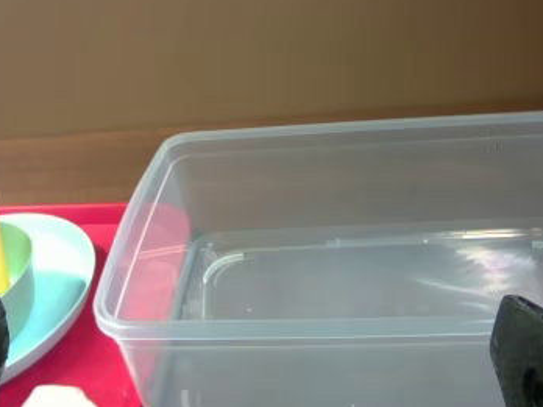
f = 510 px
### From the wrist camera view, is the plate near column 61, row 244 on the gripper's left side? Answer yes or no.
Yes

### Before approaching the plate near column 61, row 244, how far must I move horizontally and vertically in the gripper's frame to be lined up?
Left: 5.9in; down: 6.9in

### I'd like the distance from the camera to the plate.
Approx. 15.7in

